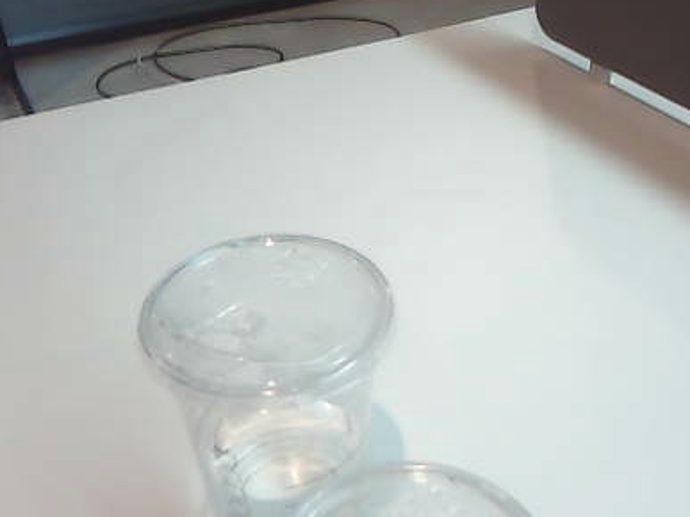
Range to the point at (191, 462)? Tell me briefly.
Depth: 17.4 inches.
What's the as-the-crow-flies distance from the point at (532, 75) to the point at (191, 462)? Tell me briefly.
Straight line: 22.2 inches.
Guess how far the point at (535, 346) is from the lens. Tell me briefly.
I'd say 19.7 inches.
Depth check: is the point at (681, 107) in front of the point at (669, 255) from the camera's point of view?
nope
